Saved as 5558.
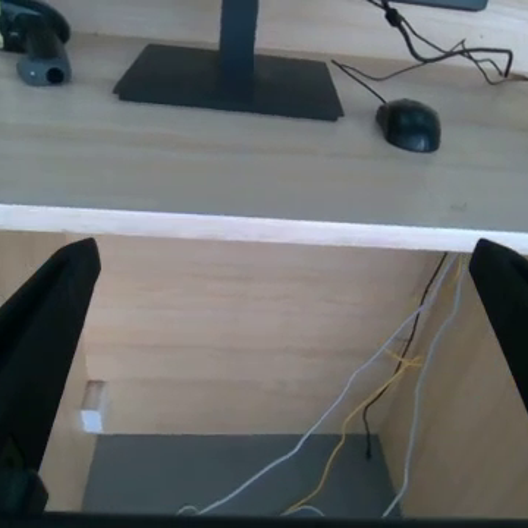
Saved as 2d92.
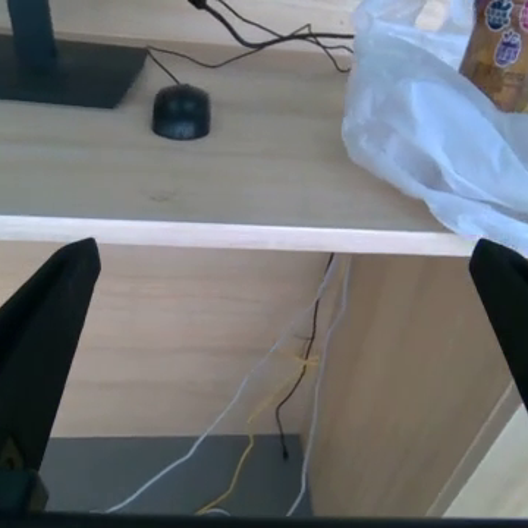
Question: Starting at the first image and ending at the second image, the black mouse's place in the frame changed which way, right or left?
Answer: left

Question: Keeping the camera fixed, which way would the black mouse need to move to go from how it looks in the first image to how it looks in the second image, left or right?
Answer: left

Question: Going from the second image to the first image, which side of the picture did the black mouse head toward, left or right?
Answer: right

